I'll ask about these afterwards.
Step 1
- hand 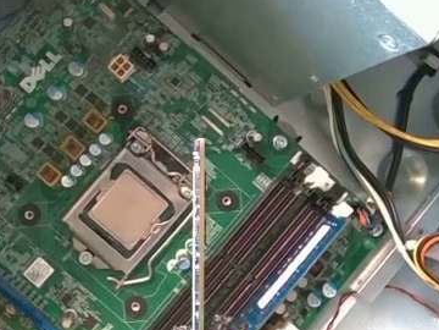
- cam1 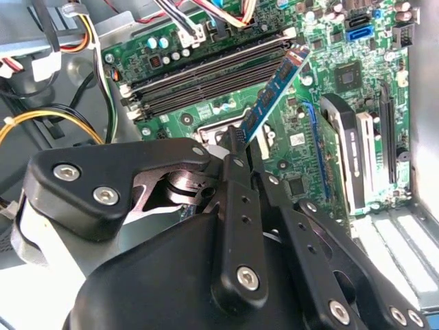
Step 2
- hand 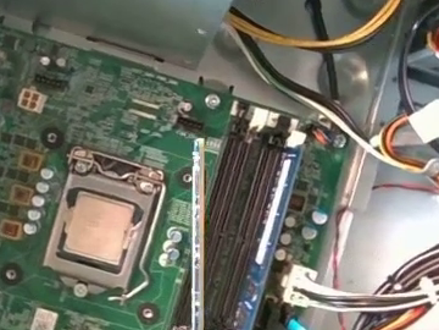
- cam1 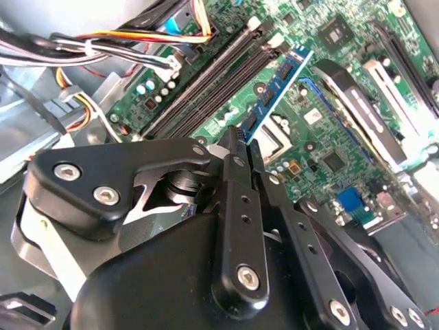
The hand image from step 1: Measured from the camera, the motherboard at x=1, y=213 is 25.0 cm away.
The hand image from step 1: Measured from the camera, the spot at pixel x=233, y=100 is 27.0 cm away.
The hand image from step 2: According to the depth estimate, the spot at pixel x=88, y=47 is 26.3 cm from the camera.
